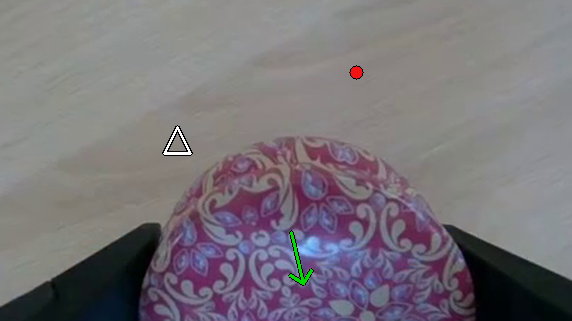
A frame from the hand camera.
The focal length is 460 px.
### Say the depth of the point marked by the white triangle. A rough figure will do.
14 cm

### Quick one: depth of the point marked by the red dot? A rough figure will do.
15 cm

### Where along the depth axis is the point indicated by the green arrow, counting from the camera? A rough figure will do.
8 cm

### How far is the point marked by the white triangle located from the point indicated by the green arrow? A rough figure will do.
8 cm

